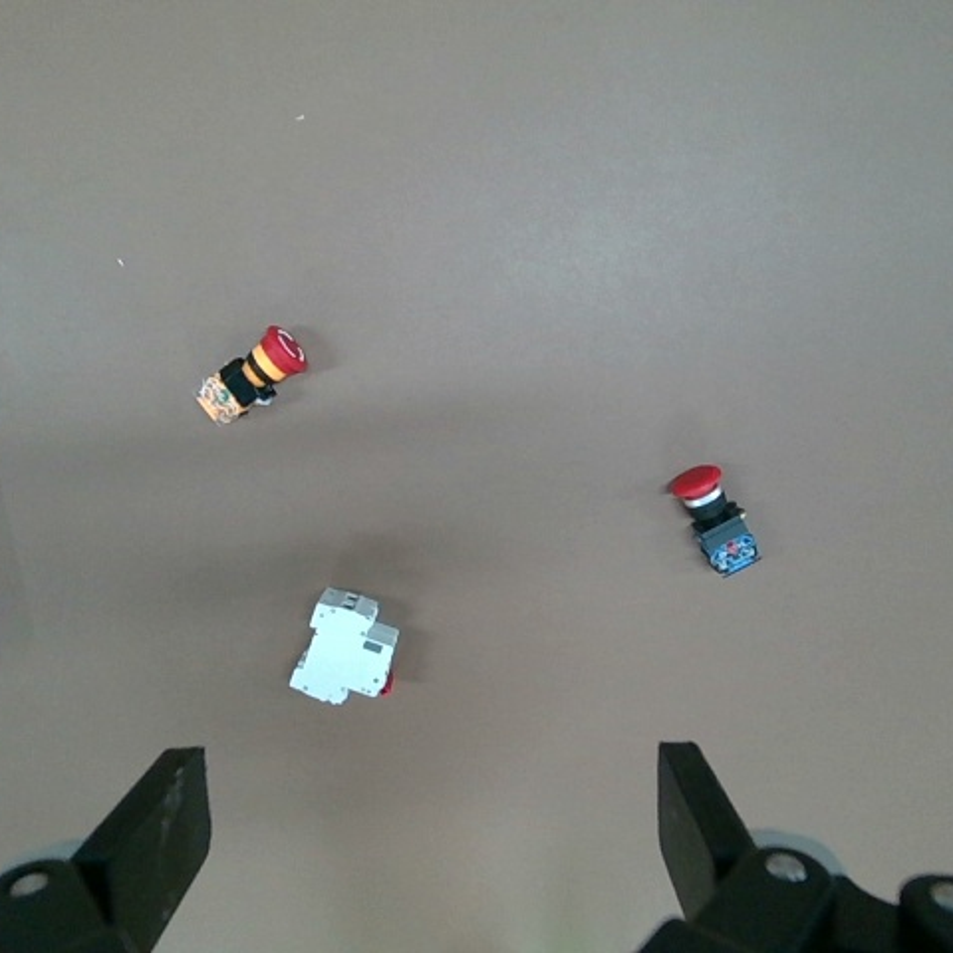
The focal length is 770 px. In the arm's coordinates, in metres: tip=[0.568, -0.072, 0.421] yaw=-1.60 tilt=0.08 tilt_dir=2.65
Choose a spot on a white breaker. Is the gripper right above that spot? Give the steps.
White breaker: pixel (344, 648)
Where the gripper would land: (483, 452)
Offset right in the image ~ -0.105 m
Offset up in the image ~ -0.143 m
Image right, in the arm's axes = (cos(yaw), sin(yaw)) = (cos(-1.60), sin(-1.60)) = (-0.029, -1.000)
Image up, in the arm's axes = (-sin(yaw), cos(yaw)) = (1.000, -0.029)
Move = offset right * image right + offset up * image up = -0.105 * (-0.029, -1.000) + (-0.143) * (1.000, -0.029) = (-0.140, 0.109) m
Goal = tip + move = (0.568, -0.072) + (-0.140, 0.109) = (0.428, 0.037) m
Length of the move = sqrt((-0.140)**2 + 0.109**2) = 0.177 m
Lined up (within 0.02 m)? 0.177 >= 0.02, so no
